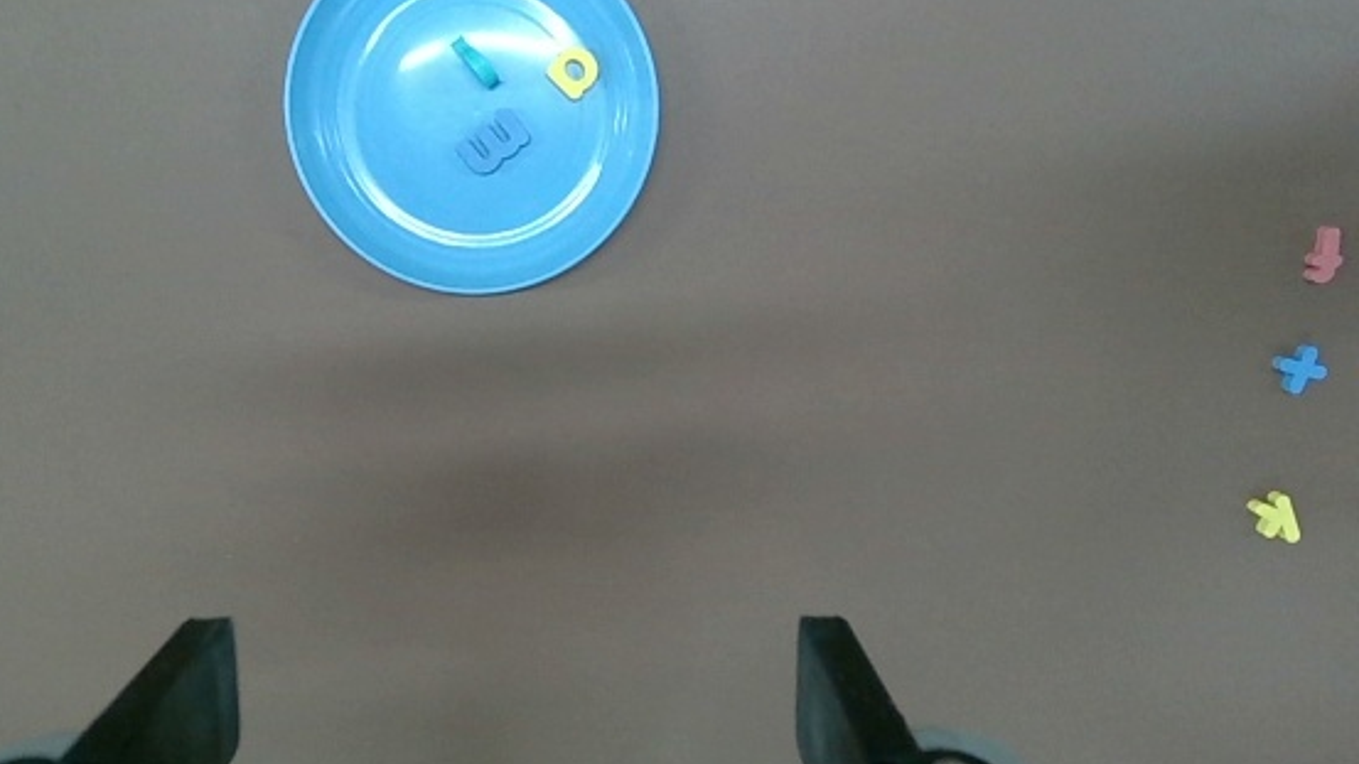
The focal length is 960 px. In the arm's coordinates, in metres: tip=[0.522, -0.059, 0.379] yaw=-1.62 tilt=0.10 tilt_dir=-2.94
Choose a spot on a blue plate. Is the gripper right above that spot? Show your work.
Blue plate: at (377, 173)
Going straight down, the gripper lands at: (544, 269)
Offset right in the image ≈ -0.090 m
Offset up in the image ≈ 0.053 m
Image right, in the arm's axes = (cos(yaw), sin(yaw)) = (cos(-1.62), sin(-1.62)) = (-0.049, -0.999)
Image up, in the arm's axes = (-sin(yaw), cos(yaw)) = (0.999, -0.049)
Move = offset right * image right + offset up * image up = -0.090 * (-0.049, -0.999) + 0.053 * (0.999, -0.049) = (0.057, 0.087) m
New position = tip + move = (0.522, -0.059) + (0.057, 0.087) = (0.579, 0.028) m
Distance to move = sqrt(0.057^2 + 0.087^2) = 0.104 m
Lined up (within 0.02 m)? 0.104 >= 0.02, so no
